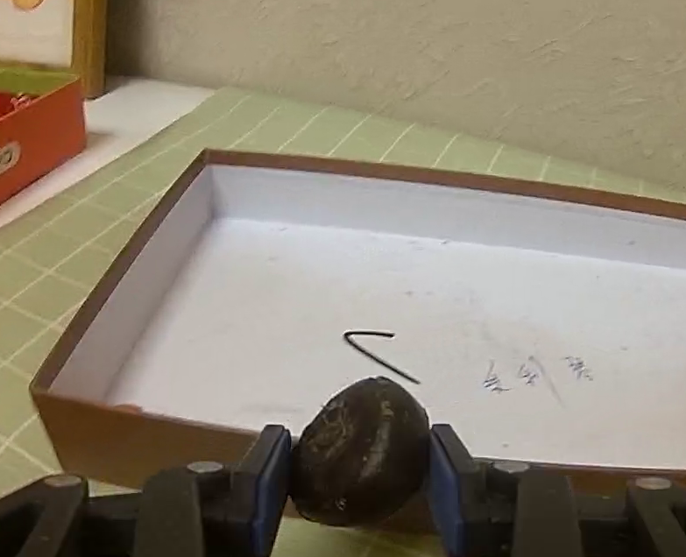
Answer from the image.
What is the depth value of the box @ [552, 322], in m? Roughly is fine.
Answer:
0.32 meters
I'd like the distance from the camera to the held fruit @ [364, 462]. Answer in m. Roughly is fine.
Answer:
0.13 meters
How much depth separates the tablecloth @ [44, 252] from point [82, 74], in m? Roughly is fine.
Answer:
0.22 meters
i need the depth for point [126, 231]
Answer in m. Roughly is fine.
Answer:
0.38 meters
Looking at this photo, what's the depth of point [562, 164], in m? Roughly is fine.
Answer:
0.49 meters
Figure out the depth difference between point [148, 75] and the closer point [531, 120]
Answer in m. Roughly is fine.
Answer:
0.13 meters
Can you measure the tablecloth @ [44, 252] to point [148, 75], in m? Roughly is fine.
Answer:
0.36 meters
